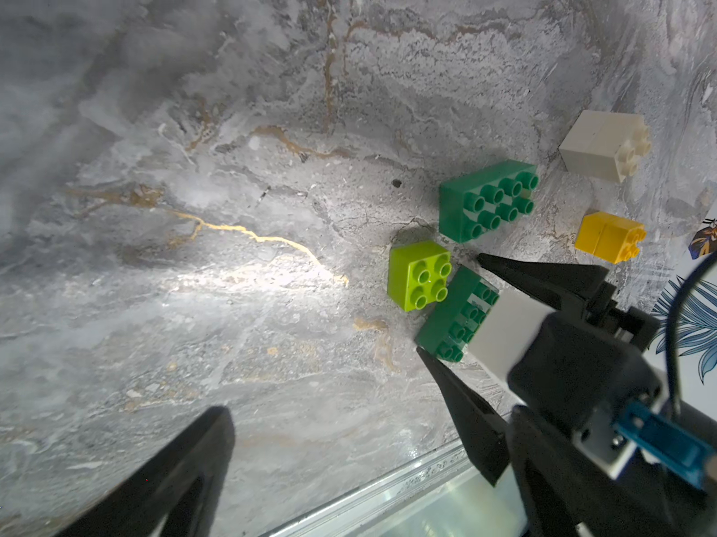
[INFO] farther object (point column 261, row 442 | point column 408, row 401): point column 408, row 401
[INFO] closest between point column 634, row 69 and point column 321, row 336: point column 321, row 336
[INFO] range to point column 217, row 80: 10.5 centimeters
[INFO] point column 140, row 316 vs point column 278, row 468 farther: point column 278, row 468
